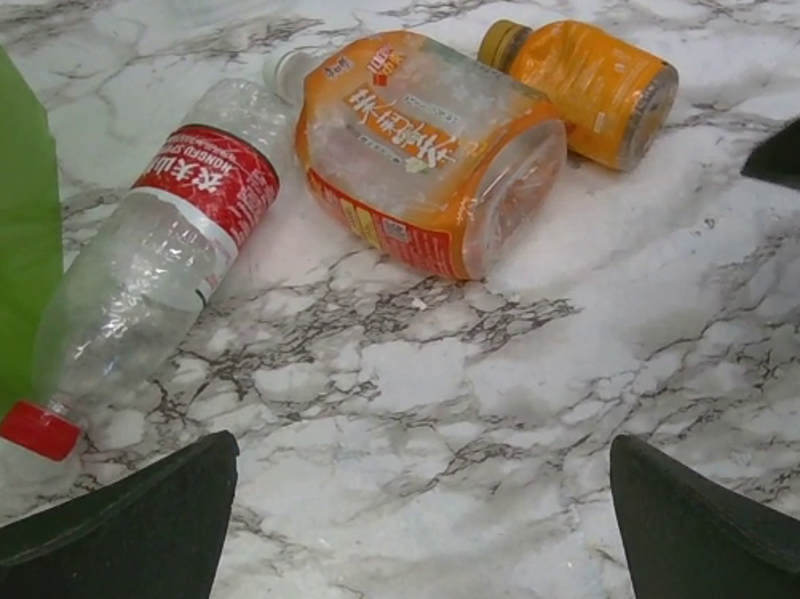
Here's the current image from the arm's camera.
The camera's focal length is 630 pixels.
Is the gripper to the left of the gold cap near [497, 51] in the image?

yes

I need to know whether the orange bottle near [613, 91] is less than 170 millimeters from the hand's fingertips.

no

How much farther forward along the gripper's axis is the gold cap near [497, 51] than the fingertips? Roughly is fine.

Looks like 0.31 meters.

